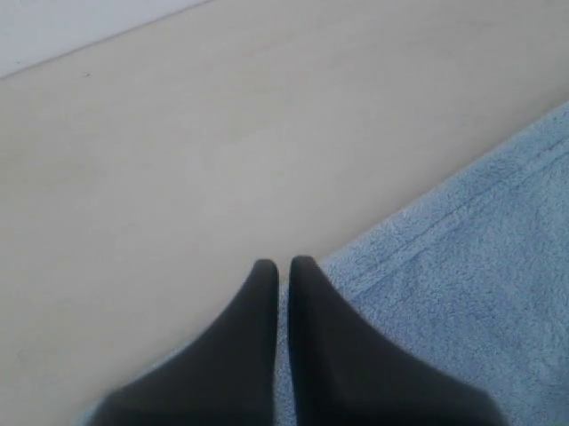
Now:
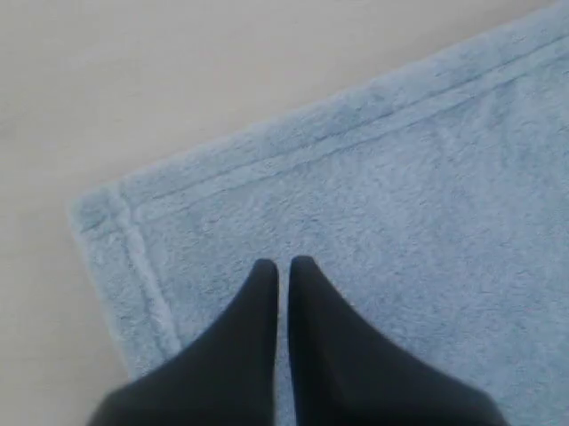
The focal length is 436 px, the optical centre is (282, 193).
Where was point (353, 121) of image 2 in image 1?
hidden
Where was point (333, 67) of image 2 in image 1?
hidden
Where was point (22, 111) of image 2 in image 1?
[33, 337]
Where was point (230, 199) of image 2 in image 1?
hidden
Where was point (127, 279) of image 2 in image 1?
out of view
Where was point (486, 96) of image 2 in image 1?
[396, 269]
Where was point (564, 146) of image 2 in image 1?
[467, 305]
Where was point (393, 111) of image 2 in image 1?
hidden
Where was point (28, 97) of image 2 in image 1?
[37, 324]
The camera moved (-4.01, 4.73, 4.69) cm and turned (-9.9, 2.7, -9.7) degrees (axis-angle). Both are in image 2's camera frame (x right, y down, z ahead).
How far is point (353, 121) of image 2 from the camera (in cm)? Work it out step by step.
In image 1: hidden, so can't triangulate
Estimated depth ≈ 18.0 cm
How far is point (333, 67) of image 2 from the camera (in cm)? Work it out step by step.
In image 1: hidden, so can't triangulate
Estimated depth ≈ 18.8 cm
